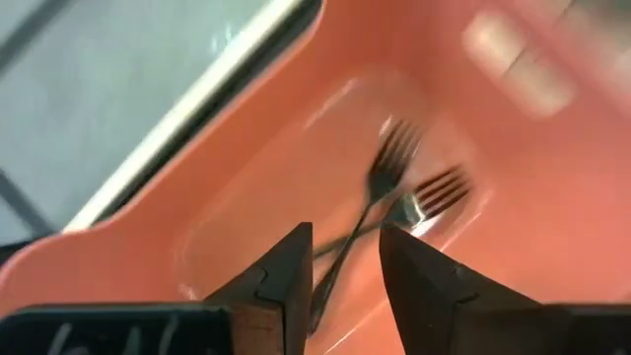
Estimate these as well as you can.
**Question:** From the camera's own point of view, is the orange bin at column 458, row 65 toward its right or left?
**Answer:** right

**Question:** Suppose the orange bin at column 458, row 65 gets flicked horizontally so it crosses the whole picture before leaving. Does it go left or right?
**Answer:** left

